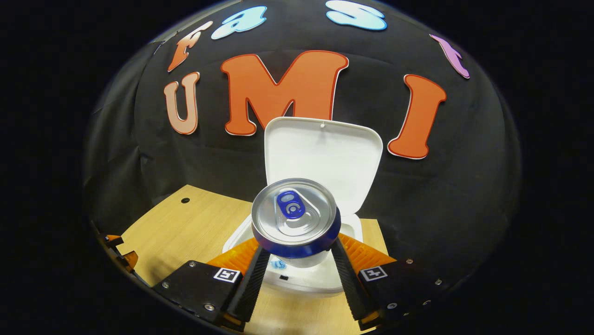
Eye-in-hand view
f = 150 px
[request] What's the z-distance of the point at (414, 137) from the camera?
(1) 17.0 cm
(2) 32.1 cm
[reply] 2
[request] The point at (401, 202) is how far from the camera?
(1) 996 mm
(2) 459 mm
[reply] 2
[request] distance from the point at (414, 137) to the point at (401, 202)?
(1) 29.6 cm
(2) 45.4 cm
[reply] 1
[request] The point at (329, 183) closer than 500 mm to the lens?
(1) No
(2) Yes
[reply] 2
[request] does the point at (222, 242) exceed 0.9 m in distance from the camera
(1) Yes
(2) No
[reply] 2
